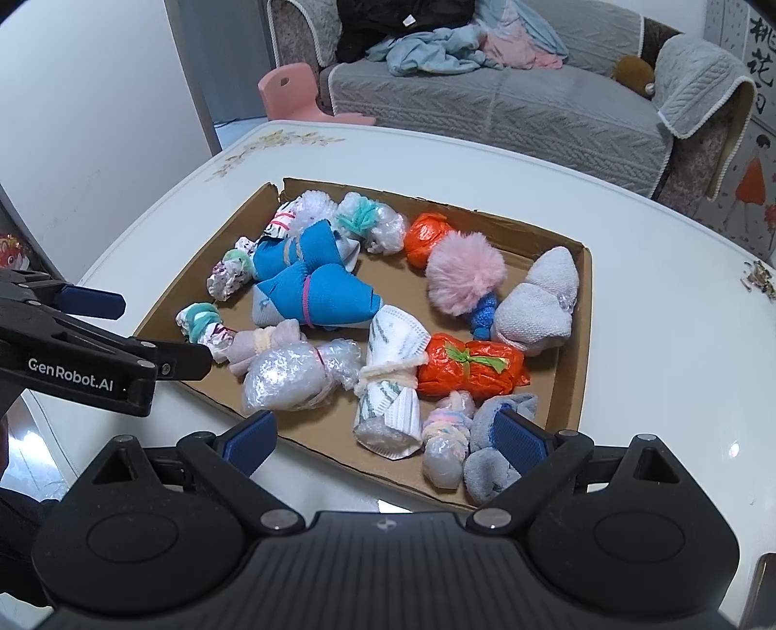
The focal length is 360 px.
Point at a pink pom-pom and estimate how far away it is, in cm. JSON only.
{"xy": [464, 267], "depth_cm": 23.0}
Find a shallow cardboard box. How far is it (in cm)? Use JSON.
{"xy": [321, 429], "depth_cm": 21.5}
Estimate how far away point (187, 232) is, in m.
0.349
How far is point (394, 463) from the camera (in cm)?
20.2
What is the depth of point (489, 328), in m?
0.238
